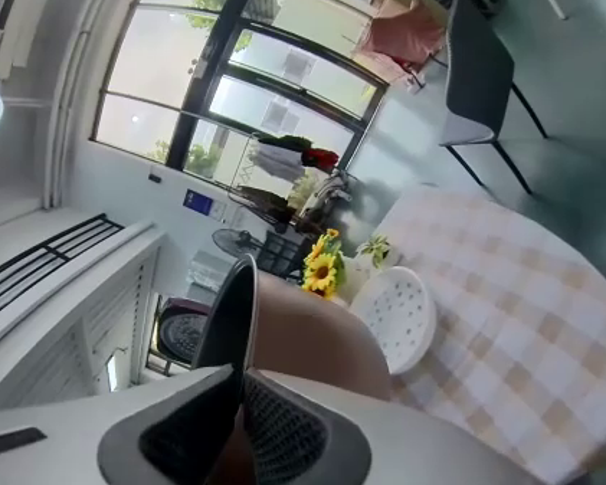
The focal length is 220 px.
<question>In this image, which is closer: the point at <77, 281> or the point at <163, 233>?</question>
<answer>the point at <77, 281></answer>
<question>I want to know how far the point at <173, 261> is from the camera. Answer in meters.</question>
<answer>3.38 meters</answer>
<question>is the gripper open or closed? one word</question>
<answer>closed</answer>
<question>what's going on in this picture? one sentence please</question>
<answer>a gripper is at the edge of a brownish pot in a tilted view of a room, with a checkered tablecloth, a white plate with holes, sunflowers, a chair and big windows around it.</answer>
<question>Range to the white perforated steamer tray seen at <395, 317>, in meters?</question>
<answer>0.43 meters</answer>
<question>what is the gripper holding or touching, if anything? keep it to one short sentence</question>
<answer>it seems to be gripping the rim of a brownish pot.</answer>
